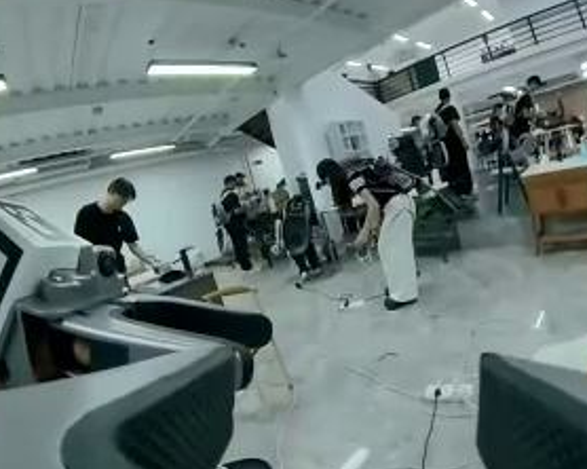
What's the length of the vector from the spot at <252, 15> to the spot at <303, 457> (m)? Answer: 3.21
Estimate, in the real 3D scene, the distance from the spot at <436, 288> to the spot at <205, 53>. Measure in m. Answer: 3.44
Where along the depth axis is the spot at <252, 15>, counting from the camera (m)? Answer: 2.51
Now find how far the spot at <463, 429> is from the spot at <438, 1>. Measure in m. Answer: 3.57
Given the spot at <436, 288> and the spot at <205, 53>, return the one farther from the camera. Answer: spot at <205, 53>
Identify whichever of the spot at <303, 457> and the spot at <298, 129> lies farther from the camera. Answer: spot at <298, 129>
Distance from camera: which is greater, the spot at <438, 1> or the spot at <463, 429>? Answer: spot at <438, 1>
